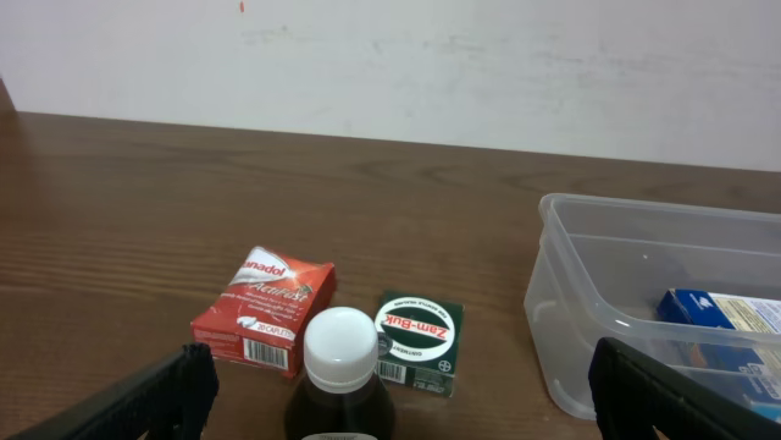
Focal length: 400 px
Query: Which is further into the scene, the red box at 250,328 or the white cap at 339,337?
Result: The red box.
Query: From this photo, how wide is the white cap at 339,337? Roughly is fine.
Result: 3cm.
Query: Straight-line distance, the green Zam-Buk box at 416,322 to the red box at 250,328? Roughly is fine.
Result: 11cm.
